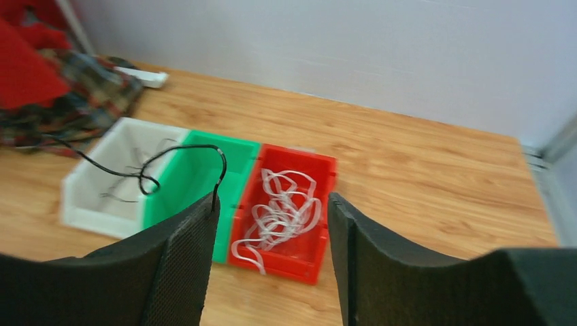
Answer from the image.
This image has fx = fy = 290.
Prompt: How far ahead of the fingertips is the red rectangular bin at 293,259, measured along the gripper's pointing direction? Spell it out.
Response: six centimetres

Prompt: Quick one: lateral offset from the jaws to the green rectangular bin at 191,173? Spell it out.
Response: left by fifteen centimetres

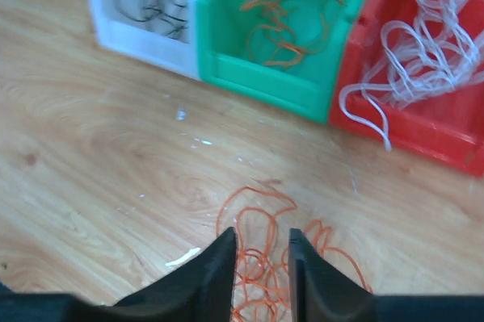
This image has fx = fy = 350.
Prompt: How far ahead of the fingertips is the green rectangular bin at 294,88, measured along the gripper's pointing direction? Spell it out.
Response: sixteen centimetres

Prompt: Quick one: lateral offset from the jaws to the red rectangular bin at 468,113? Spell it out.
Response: right by sixteen centimetres

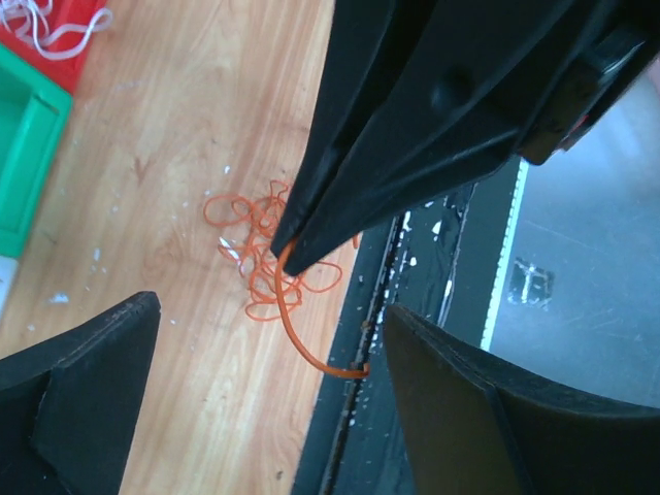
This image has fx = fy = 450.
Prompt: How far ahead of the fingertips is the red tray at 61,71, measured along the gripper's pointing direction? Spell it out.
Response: twenty centimetres

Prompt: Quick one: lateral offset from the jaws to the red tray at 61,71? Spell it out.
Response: left by fifteen centimetres

